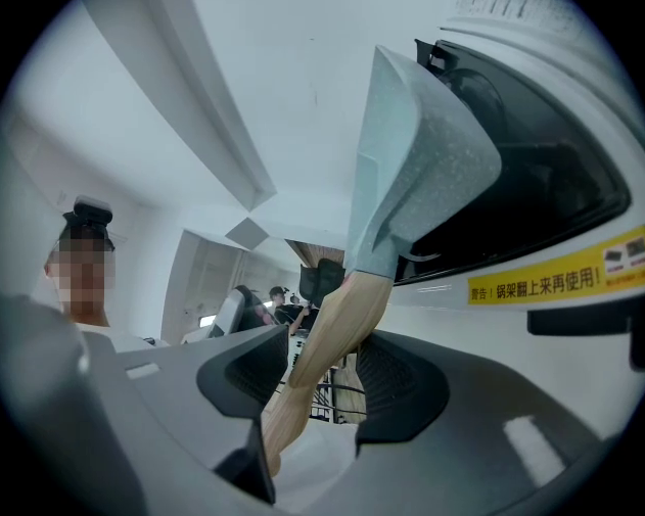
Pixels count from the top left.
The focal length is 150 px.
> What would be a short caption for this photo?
Gripper holding a wooden-handled spatula
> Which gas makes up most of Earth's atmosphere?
Nitrogen
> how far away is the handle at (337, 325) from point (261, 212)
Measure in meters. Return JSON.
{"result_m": 0.927}
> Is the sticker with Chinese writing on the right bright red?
No, the sticker is yellow.
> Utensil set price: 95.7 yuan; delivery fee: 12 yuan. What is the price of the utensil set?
95.7 yuan
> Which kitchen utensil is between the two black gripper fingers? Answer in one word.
Spatula
